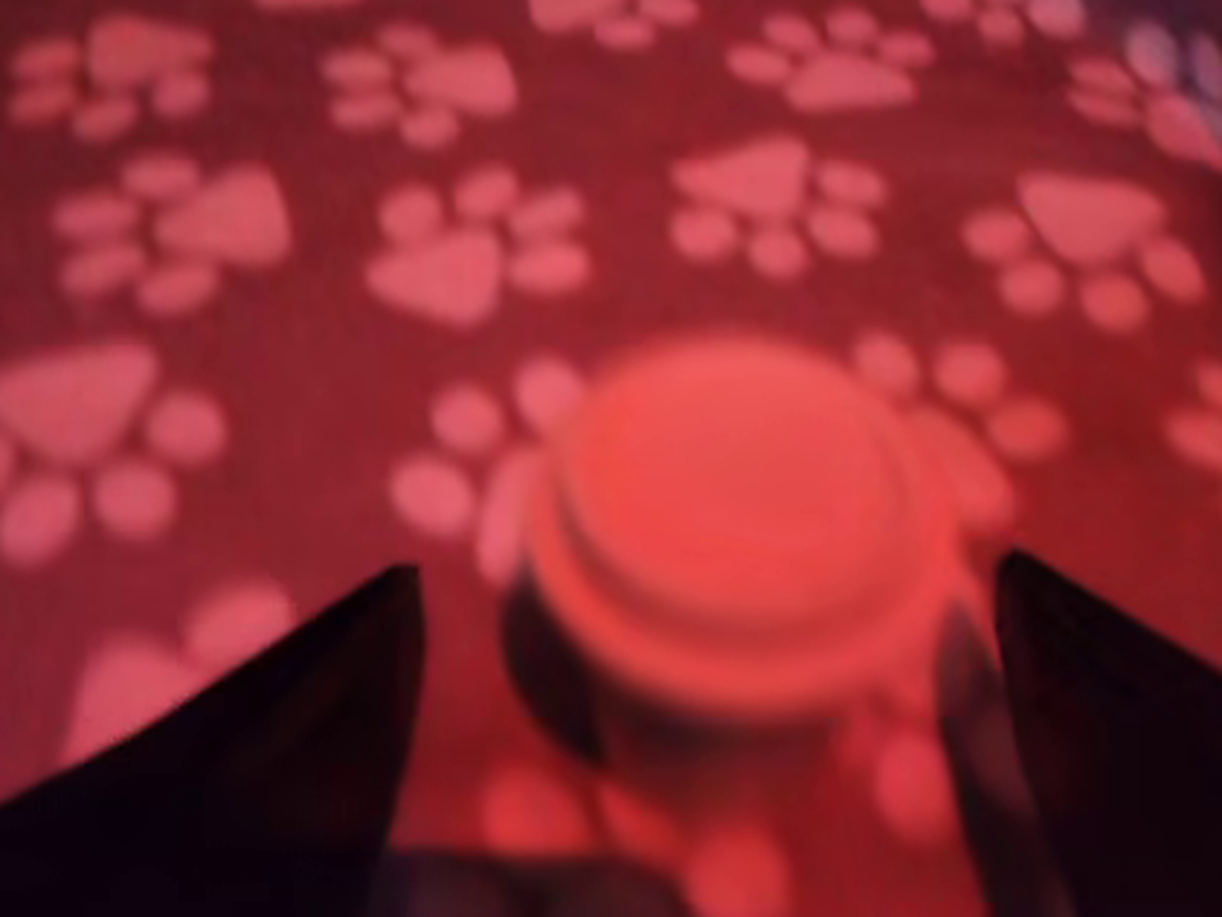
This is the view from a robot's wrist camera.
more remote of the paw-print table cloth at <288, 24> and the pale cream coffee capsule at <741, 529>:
The paw-print table cloth.
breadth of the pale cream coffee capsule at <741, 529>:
1.3 in.
